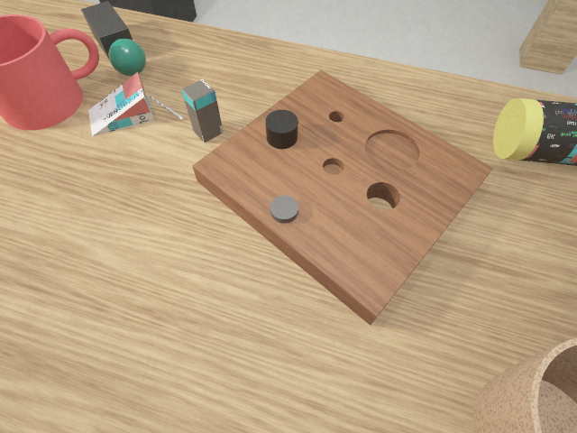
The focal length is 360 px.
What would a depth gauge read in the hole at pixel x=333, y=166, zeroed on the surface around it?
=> 1 centimetre
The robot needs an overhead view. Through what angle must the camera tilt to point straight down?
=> 31°
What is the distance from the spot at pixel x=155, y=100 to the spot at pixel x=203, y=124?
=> 9 centimetres
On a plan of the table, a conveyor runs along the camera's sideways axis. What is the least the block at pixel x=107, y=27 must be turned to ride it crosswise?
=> 34°
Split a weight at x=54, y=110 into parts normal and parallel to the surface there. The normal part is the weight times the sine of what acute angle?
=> 0°
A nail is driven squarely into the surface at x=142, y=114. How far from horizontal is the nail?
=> 0°
